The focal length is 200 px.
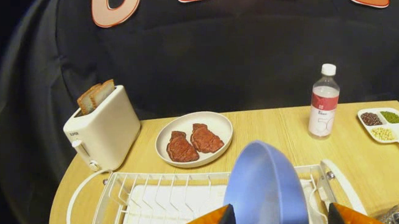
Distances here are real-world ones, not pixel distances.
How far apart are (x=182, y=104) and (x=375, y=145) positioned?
2.000 feet

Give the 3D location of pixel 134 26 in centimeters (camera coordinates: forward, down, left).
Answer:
(58.5, -31.3, 24.7)

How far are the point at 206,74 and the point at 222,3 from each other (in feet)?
0.839

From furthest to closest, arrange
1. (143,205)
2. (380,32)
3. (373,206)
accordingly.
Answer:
(380,32) > (143,205) > (373,206)

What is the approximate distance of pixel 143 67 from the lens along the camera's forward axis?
663mm

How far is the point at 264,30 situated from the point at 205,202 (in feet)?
1.667

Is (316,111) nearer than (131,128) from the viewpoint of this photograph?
Yes

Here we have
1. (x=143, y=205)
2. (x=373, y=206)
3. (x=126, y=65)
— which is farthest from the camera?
(x=126, y=65)

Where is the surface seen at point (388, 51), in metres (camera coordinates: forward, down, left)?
(0.405, -0.254, -0.572)

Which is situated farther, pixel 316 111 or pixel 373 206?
pixel 316 111

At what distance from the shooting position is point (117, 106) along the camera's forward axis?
494mm

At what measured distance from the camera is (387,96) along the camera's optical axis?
0.486 metres

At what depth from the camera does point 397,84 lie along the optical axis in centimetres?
44.6

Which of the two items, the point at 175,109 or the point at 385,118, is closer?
the point at 385,118

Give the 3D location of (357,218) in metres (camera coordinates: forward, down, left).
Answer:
(0.075, 0.076, -0.087)

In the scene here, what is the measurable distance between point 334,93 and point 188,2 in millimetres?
487

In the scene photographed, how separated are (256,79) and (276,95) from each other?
0.088 metres

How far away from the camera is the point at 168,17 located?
0.547 m

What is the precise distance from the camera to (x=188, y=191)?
0.350m

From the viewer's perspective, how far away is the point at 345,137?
1.221 feet

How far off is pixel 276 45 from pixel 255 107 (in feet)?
0.807

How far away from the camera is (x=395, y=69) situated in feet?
1.391

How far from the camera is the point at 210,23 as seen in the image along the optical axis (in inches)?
20.89
